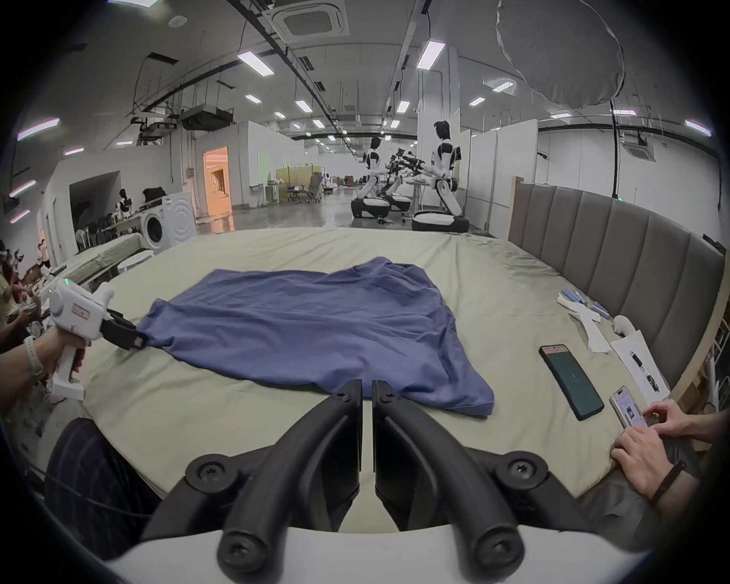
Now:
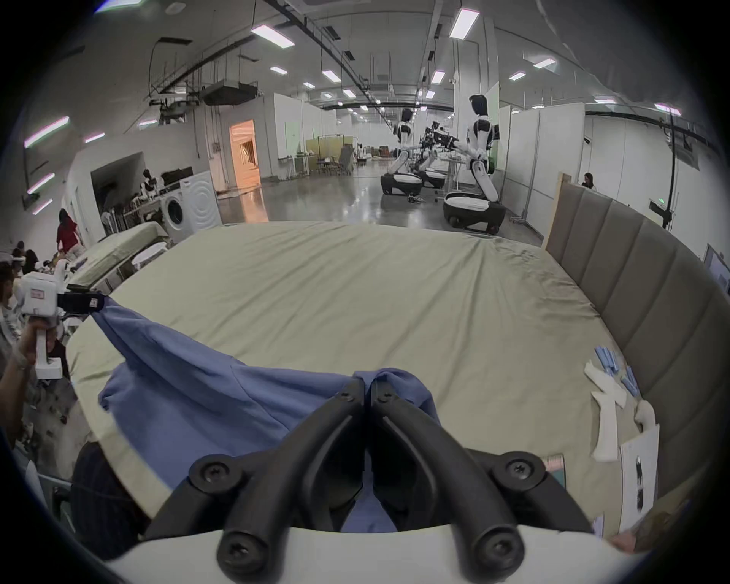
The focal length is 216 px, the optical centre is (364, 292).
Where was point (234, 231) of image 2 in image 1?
[229, 237]
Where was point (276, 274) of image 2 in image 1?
[289, 258]
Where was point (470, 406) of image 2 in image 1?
[478, 315]
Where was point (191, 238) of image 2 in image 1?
[179, 245]
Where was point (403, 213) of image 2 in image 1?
hidden
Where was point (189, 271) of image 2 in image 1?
[194, 264]
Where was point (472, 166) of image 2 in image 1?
[437, 186]
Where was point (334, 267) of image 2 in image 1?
[340, 252]
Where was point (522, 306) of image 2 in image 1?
[495, 268]
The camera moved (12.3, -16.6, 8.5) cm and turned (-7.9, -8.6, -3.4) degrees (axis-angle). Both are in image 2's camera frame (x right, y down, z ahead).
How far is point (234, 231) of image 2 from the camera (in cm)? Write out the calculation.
Match in image 1: (229, 237)
Lens distortion: too large to triangulate
Estimated depth ≈ 97.9 cm
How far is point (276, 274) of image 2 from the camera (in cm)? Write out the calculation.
Match in image 1: (289, 258)
Lens distortion: small
Without the rotation = (289, 258) rotated by (7.9, 8.6, 3.4) degrees = (325, 225)
Shift in x = 325 - 276 = 49 px
Pixels from centre = 325 - 364 = -39 px
Depth = (focal length · move right - pixels from centre · move ahead) / shift = (216 · 12.3 - (-39) · 8.5) / 49 = (2656.8 - (-331.5)) / 49 = 2988.3 / 49 = 61.0 cm
